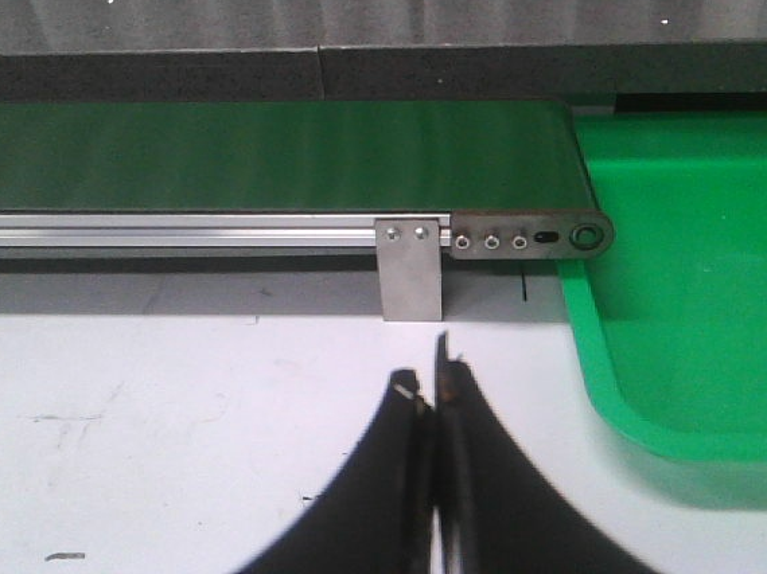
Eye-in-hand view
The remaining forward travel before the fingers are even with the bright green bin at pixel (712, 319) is 0.23 m.
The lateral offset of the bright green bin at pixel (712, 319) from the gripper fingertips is 0.15 m to the right.
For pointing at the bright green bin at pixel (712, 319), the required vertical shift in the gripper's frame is down.
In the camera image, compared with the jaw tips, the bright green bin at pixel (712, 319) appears higher.
